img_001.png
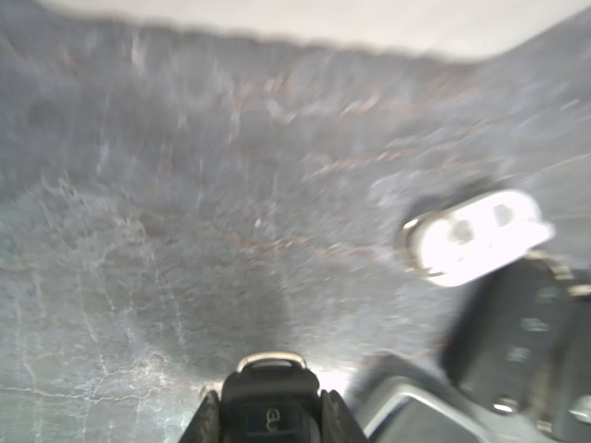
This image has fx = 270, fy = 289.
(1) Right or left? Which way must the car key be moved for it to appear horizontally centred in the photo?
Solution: left
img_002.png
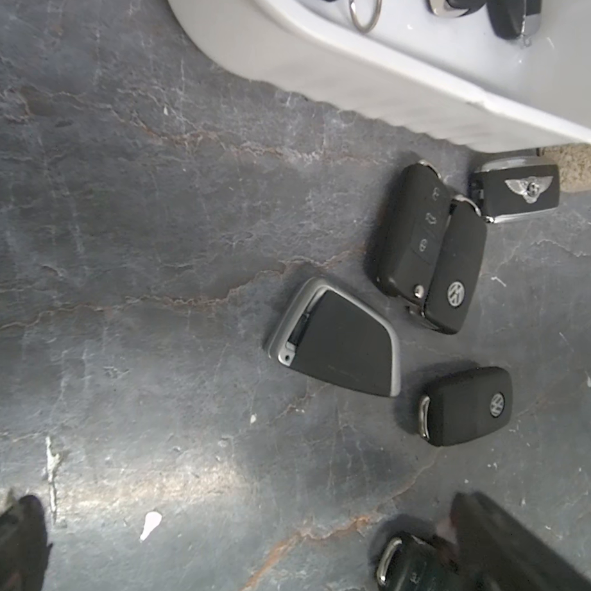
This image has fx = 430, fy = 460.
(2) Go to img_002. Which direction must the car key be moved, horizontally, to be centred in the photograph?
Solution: left
